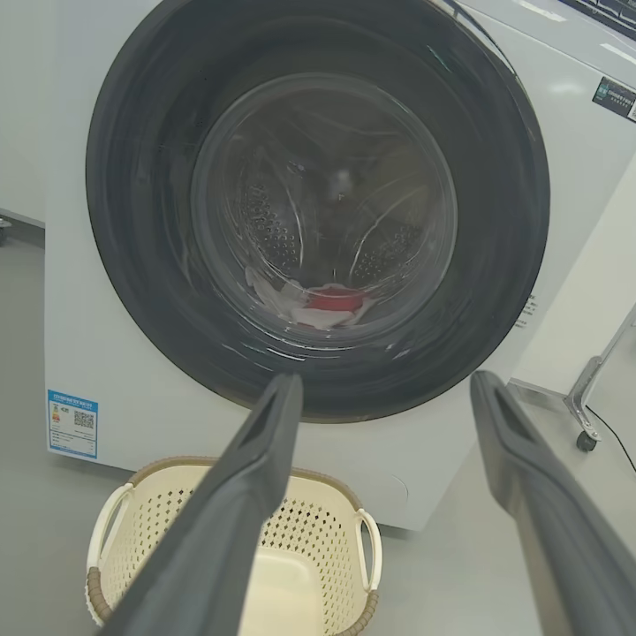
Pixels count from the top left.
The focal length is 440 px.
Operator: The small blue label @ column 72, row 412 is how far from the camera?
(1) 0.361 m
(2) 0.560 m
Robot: 2
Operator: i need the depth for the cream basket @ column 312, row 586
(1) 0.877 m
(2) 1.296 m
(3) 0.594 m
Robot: 3
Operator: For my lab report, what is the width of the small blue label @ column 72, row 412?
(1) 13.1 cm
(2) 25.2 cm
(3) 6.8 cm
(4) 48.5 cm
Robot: 3
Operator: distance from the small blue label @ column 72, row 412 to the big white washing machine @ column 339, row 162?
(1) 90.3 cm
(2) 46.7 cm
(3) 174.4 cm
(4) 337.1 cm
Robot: 2
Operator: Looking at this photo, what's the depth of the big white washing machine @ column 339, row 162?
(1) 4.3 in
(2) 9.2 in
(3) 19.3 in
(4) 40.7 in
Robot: 3
